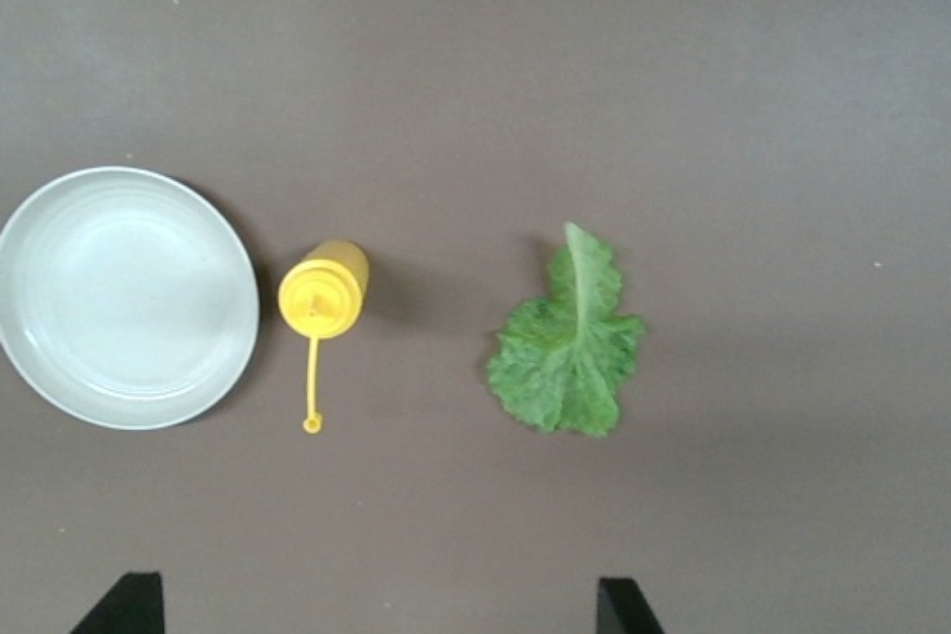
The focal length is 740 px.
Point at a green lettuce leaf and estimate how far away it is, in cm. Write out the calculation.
Pixel: (560, 365)
Edges: (540, 428), (605, 244)
Apparent size = √((605 - 540)² + (428 - 244)²) = 195 px
Actual size ≈ 15.3 cm
Depth = focal length · actual size / apparent size = 740 · 15.3 / 195 = 58.1 cm
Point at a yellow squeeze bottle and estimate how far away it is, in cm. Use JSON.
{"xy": [323, 293], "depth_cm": 42.1}
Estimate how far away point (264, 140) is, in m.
0.55
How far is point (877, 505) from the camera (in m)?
0.62
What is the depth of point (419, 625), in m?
0.64
